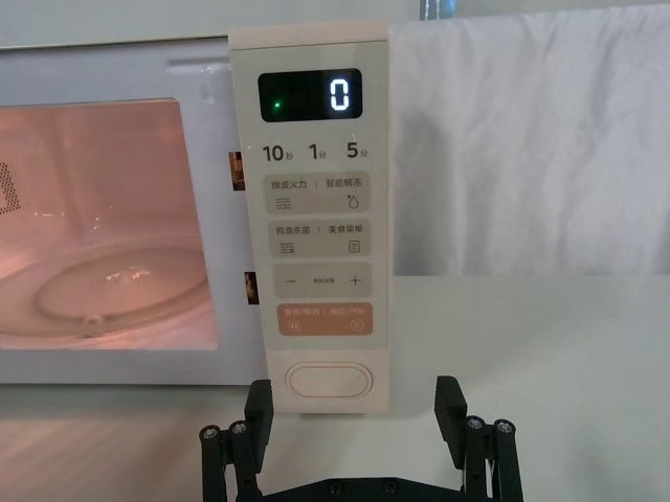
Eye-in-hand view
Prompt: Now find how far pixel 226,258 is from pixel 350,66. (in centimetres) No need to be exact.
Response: 13 cm

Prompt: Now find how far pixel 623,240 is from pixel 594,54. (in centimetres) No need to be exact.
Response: 25 cm

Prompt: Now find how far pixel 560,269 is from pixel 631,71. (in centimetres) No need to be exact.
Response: 26 cm

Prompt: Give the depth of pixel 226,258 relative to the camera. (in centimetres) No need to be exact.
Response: 25 cm

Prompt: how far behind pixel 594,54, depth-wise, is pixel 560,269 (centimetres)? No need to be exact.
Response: 10 cm

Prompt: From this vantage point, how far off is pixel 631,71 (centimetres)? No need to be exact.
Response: 49 cm

